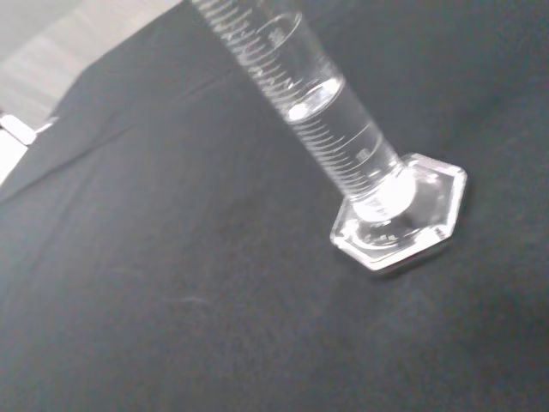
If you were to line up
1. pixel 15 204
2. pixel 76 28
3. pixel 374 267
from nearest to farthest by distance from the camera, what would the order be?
pixel 374 267, pixel 15 204, pixel 76 28

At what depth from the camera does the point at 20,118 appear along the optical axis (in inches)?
88.75

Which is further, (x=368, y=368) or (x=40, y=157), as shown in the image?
(x=40, y=157)

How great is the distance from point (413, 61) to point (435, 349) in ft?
0.614

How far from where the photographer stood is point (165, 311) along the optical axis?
294 millimetres

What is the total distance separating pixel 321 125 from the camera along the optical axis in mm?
193

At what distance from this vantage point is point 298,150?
32.1cm

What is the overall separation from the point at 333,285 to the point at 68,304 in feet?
0.738

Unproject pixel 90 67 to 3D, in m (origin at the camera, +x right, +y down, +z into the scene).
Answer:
(-0.309, -0.232, 0.877)

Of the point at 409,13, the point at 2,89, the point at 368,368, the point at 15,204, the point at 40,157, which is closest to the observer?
the point at 368,368

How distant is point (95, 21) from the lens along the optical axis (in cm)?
184.7

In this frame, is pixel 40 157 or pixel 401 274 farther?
pixel 40 157

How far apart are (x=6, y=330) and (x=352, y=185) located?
322 mm

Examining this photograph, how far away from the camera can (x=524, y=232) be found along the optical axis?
0.192 metres

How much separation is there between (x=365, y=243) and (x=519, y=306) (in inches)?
2.73

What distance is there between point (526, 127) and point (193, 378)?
0.607 ft

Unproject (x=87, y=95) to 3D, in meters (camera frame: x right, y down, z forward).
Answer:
(-0.272, -0.161, 0.761)

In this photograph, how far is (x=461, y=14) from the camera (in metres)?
0.312

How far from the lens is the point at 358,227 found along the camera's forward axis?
0.764ft

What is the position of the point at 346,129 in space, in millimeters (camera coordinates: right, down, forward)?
(26, -29, 195)

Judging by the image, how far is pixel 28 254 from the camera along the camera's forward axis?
0.484 meters

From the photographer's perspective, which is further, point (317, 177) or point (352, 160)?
point (317, 177)

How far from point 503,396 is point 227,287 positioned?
149 mm
